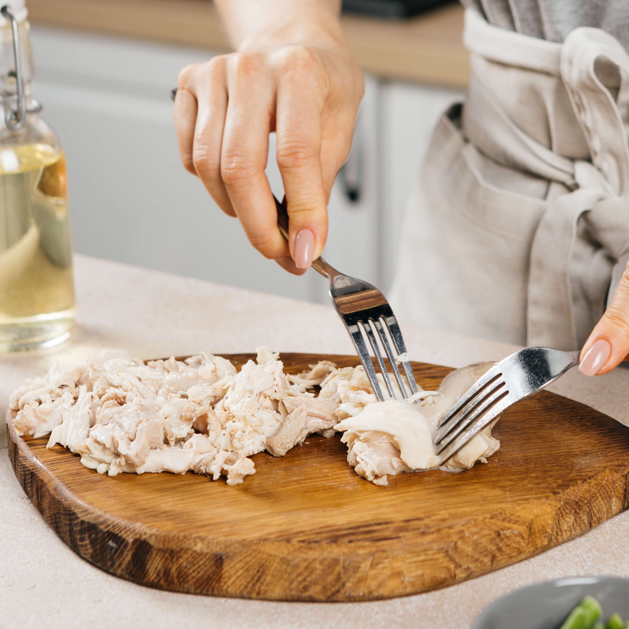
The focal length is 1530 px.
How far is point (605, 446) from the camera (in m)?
0.644
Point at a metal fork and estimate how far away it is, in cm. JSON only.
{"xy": [557, 364], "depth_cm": 63.8}
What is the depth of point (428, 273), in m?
0.874
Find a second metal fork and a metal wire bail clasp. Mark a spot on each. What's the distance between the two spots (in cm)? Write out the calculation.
Second metal fork: at (367, 324), depth ~ 68.7 cm
Metal wire bail clasp: at (21, 104), depth ~ 70.8 cm
Difference across the image ~ 19.0 cm
Depth difference = 70.8 - 68.7 = 2.1 cm
Distance = sqrt(difference across the image**2 + depth difference**2) = sqrt(19.0**2 + 2.1**2) = 19.1 cm
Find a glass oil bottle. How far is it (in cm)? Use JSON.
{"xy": [3, 185], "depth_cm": 71.1}
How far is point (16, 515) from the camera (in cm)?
62.0
